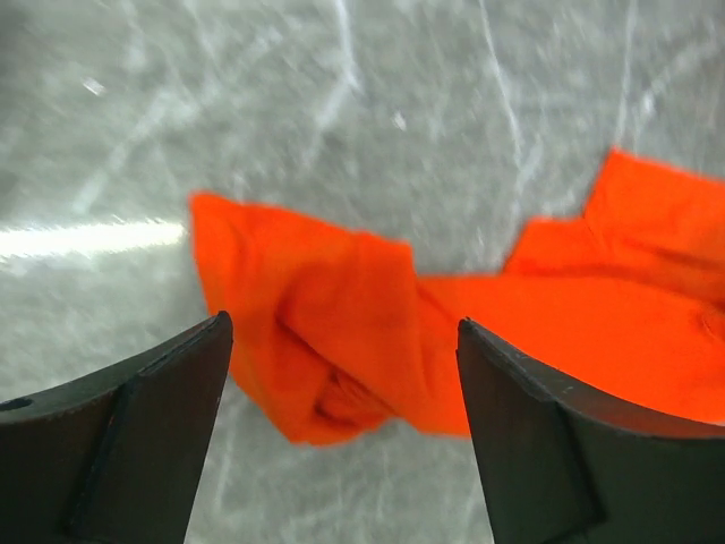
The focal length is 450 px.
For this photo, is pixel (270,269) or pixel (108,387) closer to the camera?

pixel (108,387)

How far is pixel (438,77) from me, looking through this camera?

30.1 centimeters

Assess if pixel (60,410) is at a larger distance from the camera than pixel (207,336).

no

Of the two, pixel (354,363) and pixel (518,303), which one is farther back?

pixel (518,303)

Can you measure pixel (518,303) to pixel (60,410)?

27.6 centimeters

